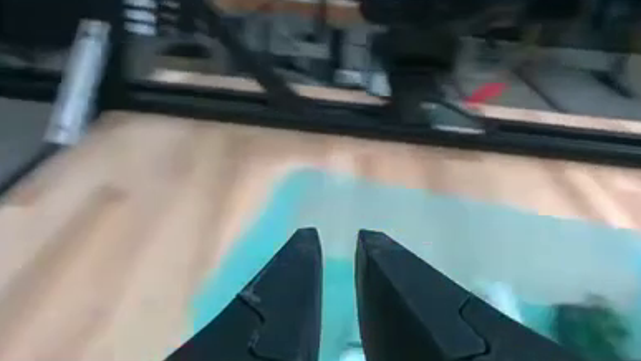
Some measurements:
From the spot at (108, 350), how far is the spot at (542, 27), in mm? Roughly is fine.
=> 413 millimetres
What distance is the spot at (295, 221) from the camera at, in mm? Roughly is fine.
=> 400 millimetres
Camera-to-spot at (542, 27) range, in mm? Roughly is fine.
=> 459 millimetres
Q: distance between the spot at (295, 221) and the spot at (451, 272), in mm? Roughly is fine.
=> 119 millimetres
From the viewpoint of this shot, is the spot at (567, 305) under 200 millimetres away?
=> No
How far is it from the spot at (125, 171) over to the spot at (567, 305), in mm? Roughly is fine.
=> 391 millimetres
